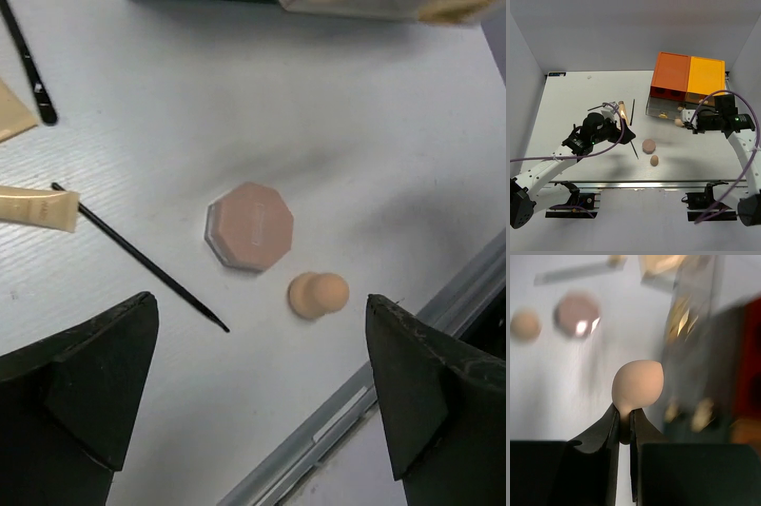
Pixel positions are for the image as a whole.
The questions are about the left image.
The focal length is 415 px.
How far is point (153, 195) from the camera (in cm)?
30.8
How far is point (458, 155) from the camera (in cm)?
50.8
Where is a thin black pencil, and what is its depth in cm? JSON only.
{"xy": [150, 265], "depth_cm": 29.8}
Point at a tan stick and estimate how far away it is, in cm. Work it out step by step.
Pixel: (8, 203)
Endpoints: (8, 220), (12, 187)
Apparent size = √((12 − 8)² + (220 − 187)²) = 33 px
Actual size ≈ 2.1 cm
Distance = focal length × actual size / apparent size = 415 × 2.1 / 33 = 26.4 cm
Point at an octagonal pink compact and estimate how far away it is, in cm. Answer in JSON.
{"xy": [249, 225], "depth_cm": 31.4}
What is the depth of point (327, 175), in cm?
39.7
